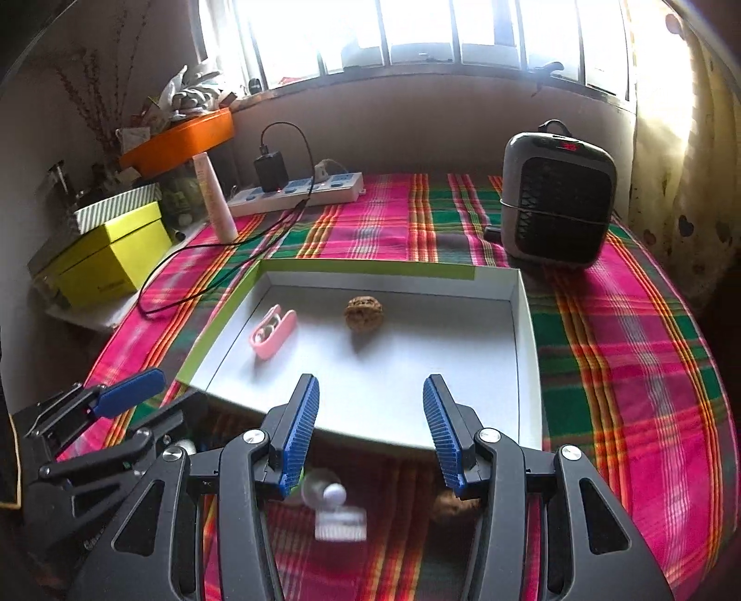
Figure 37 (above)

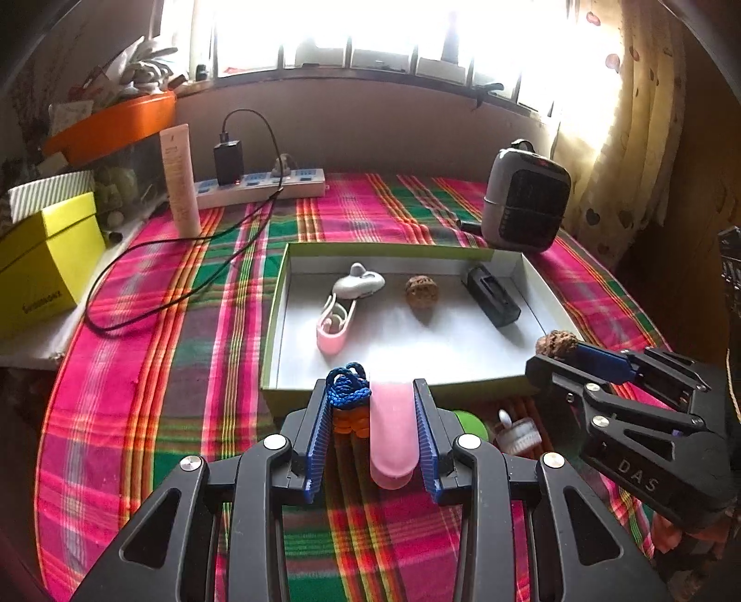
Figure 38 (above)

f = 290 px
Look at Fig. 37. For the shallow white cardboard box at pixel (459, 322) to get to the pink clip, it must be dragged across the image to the left.
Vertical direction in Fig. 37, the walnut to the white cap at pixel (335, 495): down.
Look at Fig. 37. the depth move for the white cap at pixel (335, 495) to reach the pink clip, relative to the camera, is farther
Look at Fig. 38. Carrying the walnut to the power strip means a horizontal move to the left in the frame.
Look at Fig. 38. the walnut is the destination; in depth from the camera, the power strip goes closer
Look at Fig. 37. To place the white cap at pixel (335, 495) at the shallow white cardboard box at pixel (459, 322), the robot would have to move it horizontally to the right in the image.
